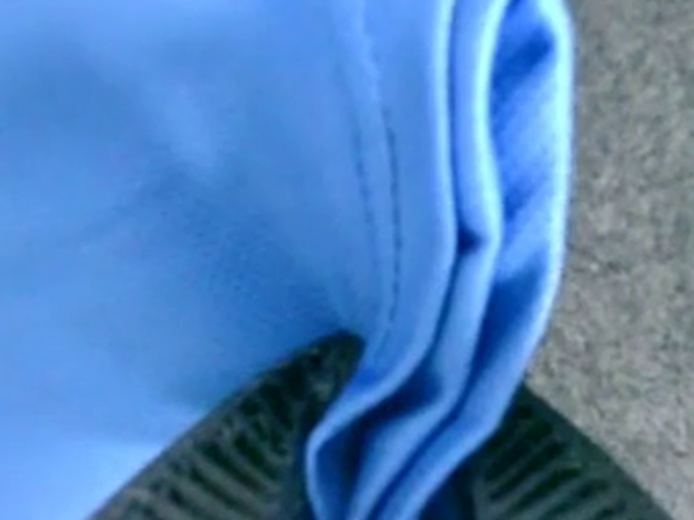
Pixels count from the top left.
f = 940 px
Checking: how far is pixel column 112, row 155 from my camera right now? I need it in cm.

Relative to the camera, pixel column 112, row 155 sits at a depth of 11.0 cm.

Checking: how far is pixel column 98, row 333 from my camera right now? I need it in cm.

Relative to the camera, pixel column 98, row 333 sits at a depth of 12.0 cm.

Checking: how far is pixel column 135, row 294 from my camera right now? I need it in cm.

Relative to the camera, pixel column 135, row 294 sits at a depth of 11.8 cm.

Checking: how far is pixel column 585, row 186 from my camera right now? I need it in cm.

Relative to the camera, pixel column 585, row 186 sits at a depth of 10.8 cm.

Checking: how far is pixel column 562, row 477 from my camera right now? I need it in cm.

Relative to the camera, pixel column 562, row 477 sits at a depth of 9.9 cm.

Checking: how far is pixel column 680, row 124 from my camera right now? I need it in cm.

Relative to the camera, pixel column 680, row 124 sits at a depth of 10.2 cm.

